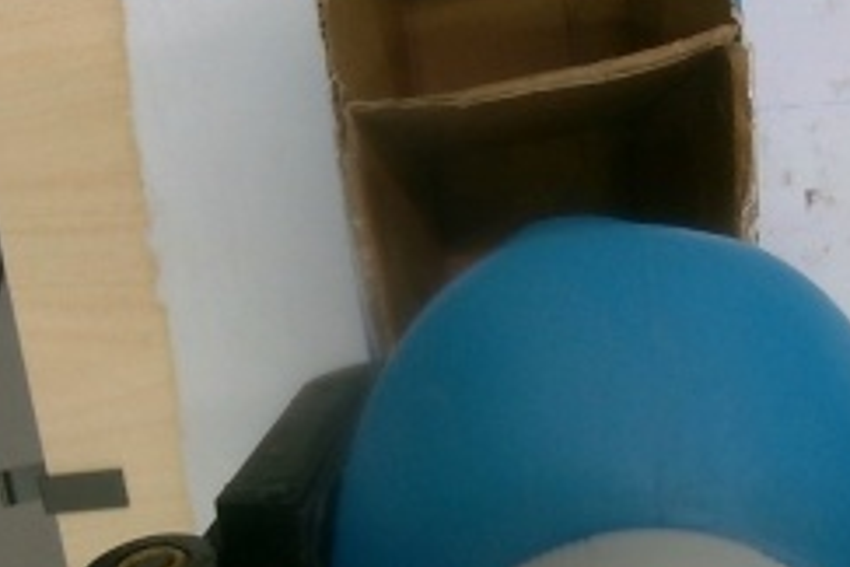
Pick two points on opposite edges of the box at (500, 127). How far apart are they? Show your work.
Actual size ≈ 10.0 cm
Endpoints: (339, 150), (748, 94)
Size in pixels = sqrt((748 - 339)^2 + (150 - 94)^2) = 413 px
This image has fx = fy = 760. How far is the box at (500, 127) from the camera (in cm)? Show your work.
Distance = focal length * actual size / size in pixels = 760 * 10.0 / 413 = 18.4 cm
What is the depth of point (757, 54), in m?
0.334
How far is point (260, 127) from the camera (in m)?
0.348
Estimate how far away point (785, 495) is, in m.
0.070
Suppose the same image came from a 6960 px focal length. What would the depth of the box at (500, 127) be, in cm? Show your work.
Distance = focal length * actual size / size in pixels = 6960 * 10.0 / 413 = 168.5 cm
